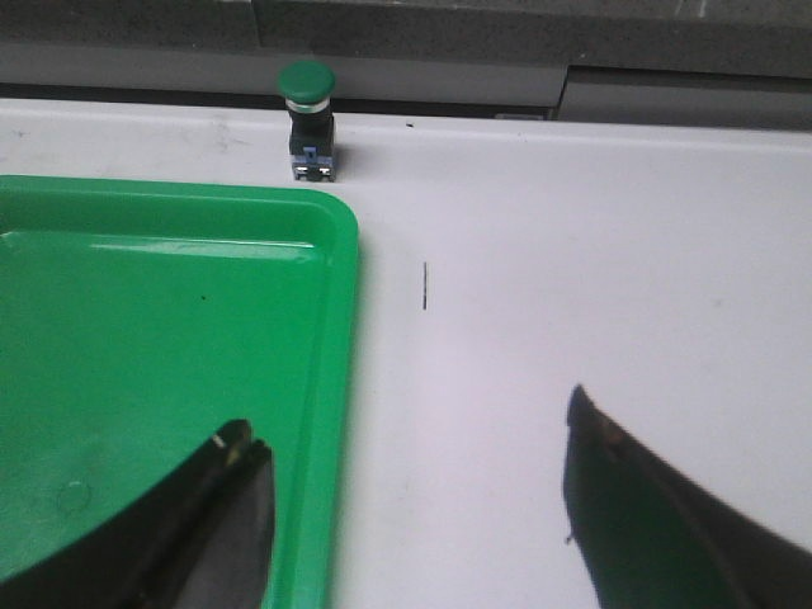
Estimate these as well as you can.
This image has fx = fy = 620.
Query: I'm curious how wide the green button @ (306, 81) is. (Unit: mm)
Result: 35 mm
